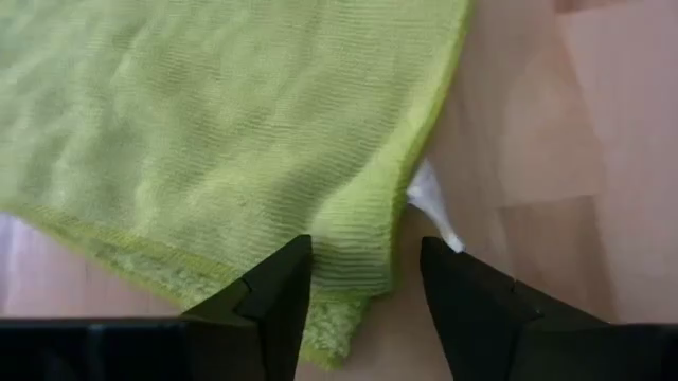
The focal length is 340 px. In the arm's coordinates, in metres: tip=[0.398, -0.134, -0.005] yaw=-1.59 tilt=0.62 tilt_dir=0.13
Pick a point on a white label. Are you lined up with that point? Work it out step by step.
White label: pixel (431, 201)
Spot straight below the gripper: (373, 253)
Error right in the image ≈ 0.020 m
Error up in the image ≈ 0.016 m
Image right, in the arm's axes = (cos(yaw), sin(yaw)) = (cos(-1.59), sin(-1.59)) = (-0.019, -1.000)
Image up, in the arm's axes = (-sin(yaw), cos(yaw)) = (1.000, -0.019)
Move = error right × image right + error up × image up = 0.020 × (-0.019, -1.000) + 0.016 × (1.000, -0.019) = (0.016, -0.020) m
Target = tip + move = (0.398, -0.134) + (0.016, -0.020) = (0.414, -0.154) m
Length of the move = √(0.016² + (-0.020)²) = 0.026 m
Lined up (within 0.02 m)? 0.026 ≥ 0.02, so no
